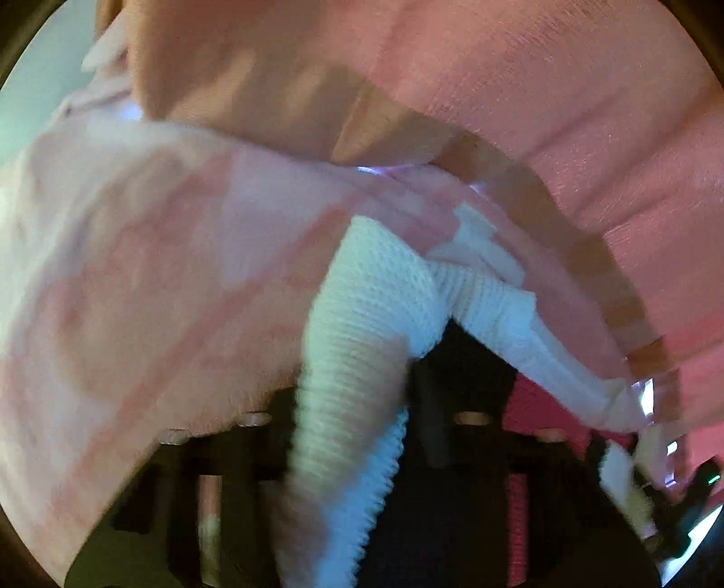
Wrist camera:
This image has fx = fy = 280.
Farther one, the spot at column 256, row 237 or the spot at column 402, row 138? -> spot at column 402, row 138
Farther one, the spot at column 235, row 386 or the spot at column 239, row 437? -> spot at column 235, row 386
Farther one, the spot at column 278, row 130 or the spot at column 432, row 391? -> spot at column 278, row 130
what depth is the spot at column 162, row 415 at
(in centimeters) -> 8.2
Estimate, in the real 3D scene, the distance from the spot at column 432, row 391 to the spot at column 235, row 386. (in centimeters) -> 7.7
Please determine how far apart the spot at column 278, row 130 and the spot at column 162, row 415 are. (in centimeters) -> 17.5
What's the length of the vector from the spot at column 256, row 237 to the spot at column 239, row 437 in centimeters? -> 9.8
